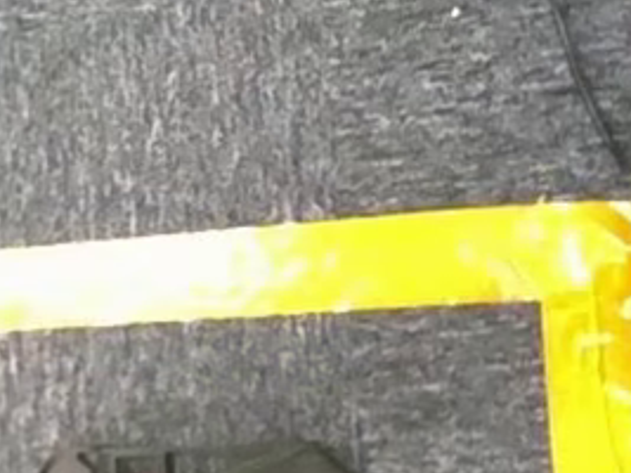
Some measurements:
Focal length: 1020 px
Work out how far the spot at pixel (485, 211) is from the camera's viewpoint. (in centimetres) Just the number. 68.0
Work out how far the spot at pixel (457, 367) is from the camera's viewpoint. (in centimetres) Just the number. 67.7
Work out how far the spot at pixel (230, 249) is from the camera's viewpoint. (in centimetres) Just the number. 72.4
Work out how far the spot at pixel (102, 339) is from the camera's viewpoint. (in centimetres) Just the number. 74.7
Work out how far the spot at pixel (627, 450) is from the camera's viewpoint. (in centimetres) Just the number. 64.9
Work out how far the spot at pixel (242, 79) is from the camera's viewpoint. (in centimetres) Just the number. 73.0
